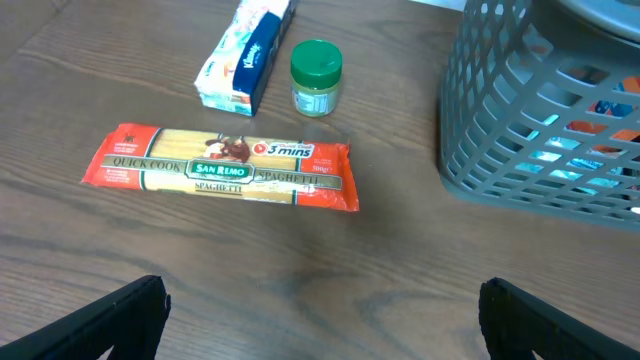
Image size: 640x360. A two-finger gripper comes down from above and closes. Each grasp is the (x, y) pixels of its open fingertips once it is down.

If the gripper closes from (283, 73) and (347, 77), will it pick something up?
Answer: Yes

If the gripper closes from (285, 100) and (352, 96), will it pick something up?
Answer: No

